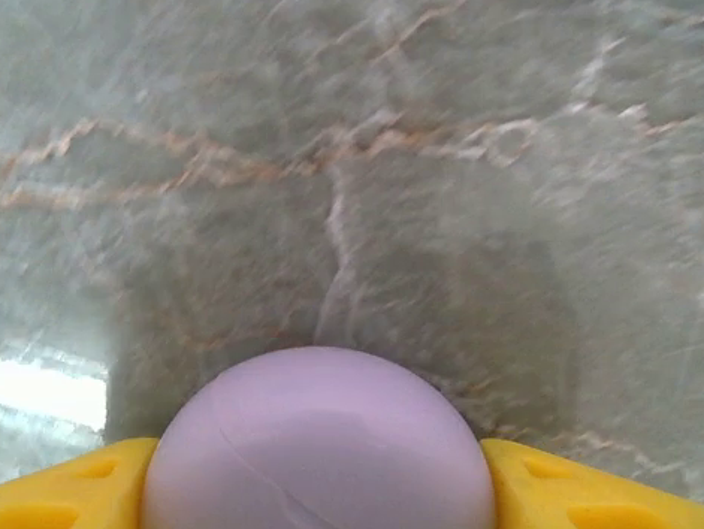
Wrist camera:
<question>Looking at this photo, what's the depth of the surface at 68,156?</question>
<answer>80 millimetres</answer>
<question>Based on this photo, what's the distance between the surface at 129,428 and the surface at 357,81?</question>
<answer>65 millimetres</answer>
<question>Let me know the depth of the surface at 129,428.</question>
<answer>93 millimetres</answer>
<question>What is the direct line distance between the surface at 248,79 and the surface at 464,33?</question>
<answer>29 millimetres</answer>
